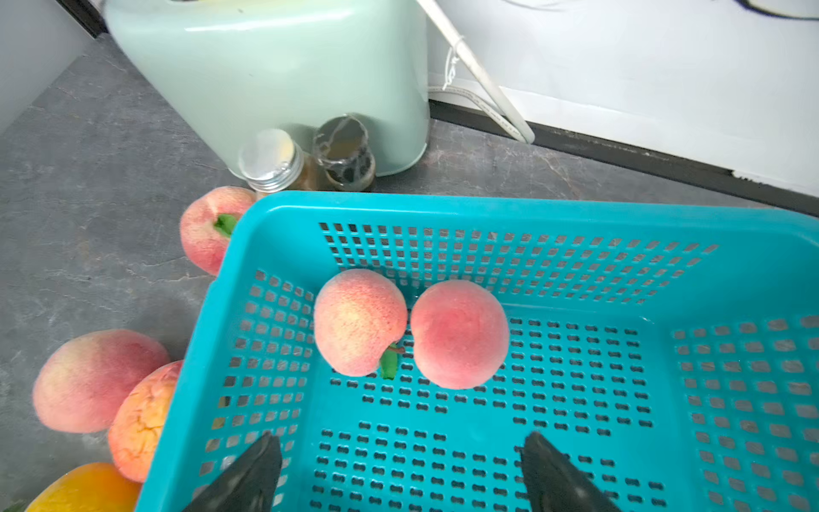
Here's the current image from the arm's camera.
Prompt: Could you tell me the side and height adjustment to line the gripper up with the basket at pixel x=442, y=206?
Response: Right: 2.5 centimetres and up: 3.3 centimetres.

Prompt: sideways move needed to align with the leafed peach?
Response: Left: 2.9 centimetres.

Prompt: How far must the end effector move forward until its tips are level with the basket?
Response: About 11.0 centimetres.

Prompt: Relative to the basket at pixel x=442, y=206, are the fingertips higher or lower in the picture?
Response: Lower.

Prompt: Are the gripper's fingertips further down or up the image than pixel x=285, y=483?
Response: Up.

